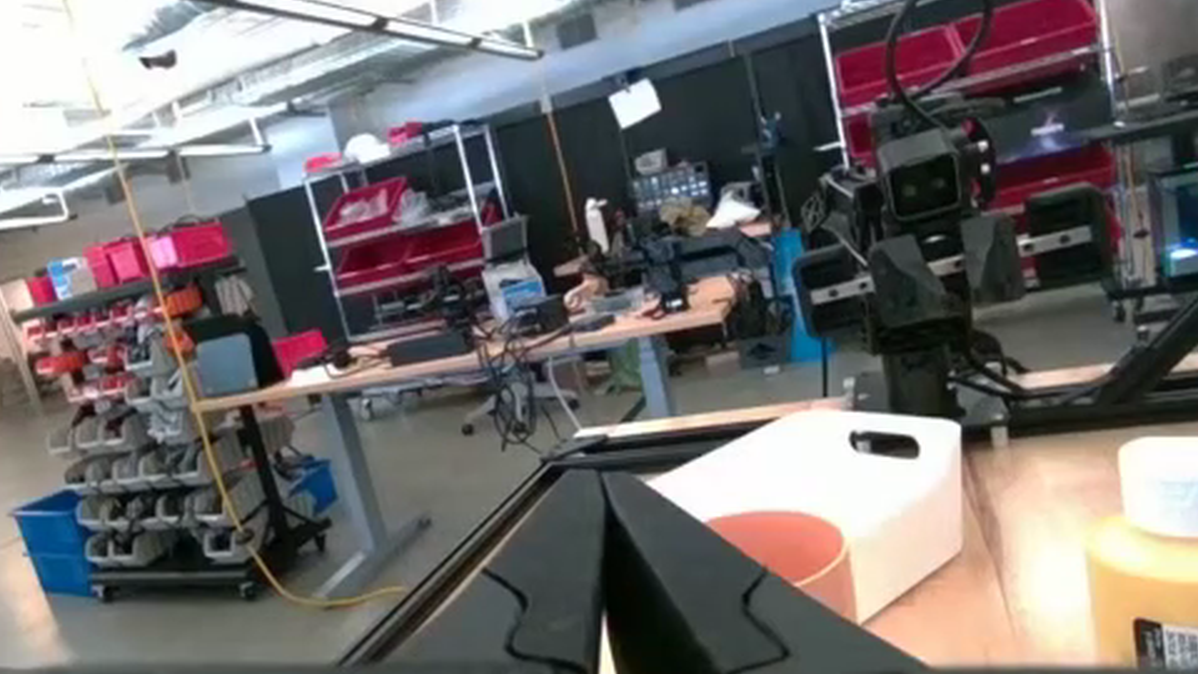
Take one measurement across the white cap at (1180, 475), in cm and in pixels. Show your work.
Real size ≈ 2.8 cm
Edge pixels: (1180, 438), (1180, 535)
Apparent size = 535 - 438 = 97 px
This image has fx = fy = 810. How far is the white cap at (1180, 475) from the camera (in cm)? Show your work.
Distance = focal length × real size / apparent size = 810 × 2.8 / 97 = 23.4 cm
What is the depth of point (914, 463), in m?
0.53
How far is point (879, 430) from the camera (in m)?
0.58
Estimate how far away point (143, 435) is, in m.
3.01
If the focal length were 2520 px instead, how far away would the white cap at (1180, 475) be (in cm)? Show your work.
Distance = focal length × real size / apparent size = 2520 × 2.8 / 97 = 72.7 cm
